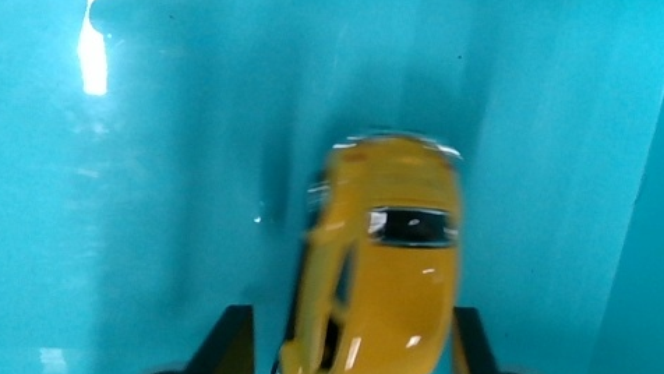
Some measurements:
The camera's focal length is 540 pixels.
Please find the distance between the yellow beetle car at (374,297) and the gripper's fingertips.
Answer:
2.5 centimeters.
